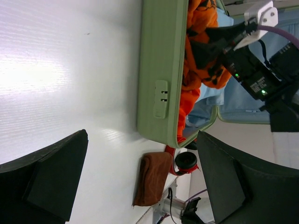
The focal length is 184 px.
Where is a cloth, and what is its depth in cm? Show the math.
Position in the image: (151, 177)
Opposite edges: (148, 205), (158, 152)
Size in pixels = sqrt((158 - 148)^2 + (205 - 152)^2) = 54 px
True size ≈ 15.5 cm
Distance from the camera = focal length * true size / size in pixels = 184 * 15.5 / 54 = 52.8 cm
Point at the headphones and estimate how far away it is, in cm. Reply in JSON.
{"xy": [186, 160], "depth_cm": 75.1}
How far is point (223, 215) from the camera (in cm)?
9.7
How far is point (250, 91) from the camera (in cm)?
36.0
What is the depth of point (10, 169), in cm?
7.1
